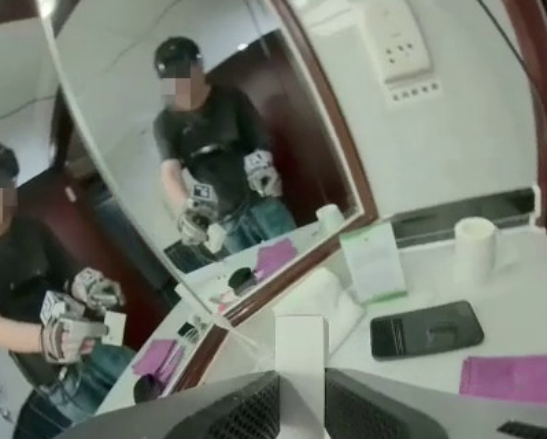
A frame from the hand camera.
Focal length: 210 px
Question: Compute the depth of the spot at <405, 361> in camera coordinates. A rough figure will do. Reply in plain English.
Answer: The spot at <405, 361> lies at roughly 21 cm from the camera.

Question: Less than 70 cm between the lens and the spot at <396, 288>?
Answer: yes

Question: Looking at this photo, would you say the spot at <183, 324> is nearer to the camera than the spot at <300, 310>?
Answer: no

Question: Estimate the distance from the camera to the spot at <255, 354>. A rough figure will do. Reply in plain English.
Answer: The scene depth at the spot at <255, 354> is 34 cm.

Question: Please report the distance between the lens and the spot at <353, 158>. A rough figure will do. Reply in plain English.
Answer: The scene depth at the spot at <353, 158> is 38 cm.

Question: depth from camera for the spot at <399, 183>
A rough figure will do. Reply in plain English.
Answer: Relative to the camera, the spot at <399, 183> sits at a depth of 37 cm.

